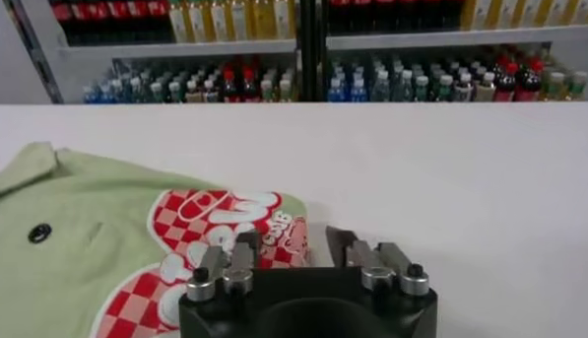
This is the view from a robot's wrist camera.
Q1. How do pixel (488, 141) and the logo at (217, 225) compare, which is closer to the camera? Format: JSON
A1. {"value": "logo at (217, 225)"}

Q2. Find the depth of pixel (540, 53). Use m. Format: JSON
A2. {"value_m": 1.226}

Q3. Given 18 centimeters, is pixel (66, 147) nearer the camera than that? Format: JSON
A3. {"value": false}

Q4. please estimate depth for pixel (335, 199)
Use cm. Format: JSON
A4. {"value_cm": 29.2}

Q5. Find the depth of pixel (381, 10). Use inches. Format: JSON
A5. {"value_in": 41.2}

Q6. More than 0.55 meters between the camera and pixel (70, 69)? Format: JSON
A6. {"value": true}

